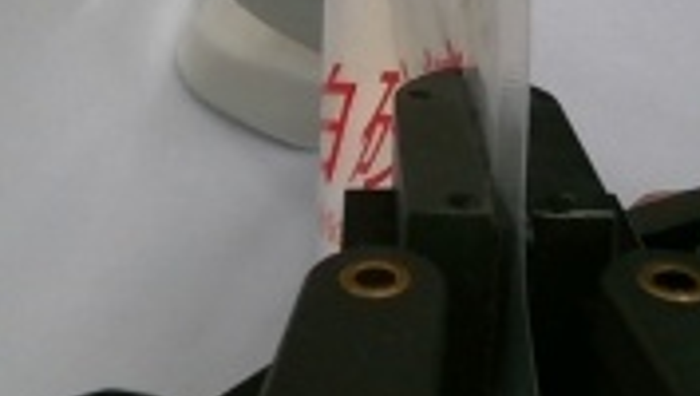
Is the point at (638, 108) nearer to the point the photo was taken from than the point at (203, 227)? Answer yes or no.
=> no
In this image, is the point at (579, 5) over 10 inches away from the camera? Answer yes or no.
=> yes
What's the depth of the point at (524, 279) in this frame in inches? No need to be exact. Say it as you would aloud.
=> three inches
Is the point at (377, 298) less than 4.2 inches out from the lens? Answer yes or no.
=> yes
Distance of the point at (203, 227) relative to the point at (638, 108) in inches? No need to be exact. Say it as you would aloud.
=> eight inches
